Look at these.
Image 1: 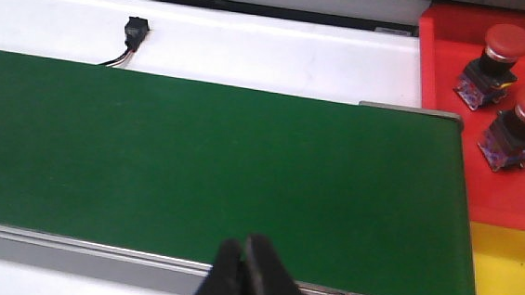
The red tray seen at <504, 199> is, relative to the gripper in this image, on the right.
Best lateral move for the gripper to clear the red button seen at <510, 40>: left.
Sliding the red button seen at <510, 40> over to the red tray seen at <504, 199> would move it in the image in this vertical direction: down.
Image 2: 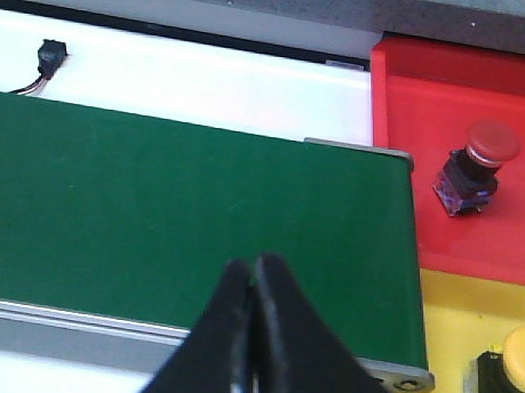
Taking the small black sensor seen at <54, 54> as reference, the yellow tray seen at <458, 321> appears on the right side in the photo.
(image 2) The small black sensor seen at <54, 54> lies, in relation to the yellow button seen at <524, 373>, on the left side of it in the image.
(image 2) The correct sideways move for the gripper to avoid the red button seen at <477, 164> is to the left.
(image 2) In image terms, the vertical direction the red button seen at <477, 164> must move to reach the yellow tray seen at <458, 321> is down.
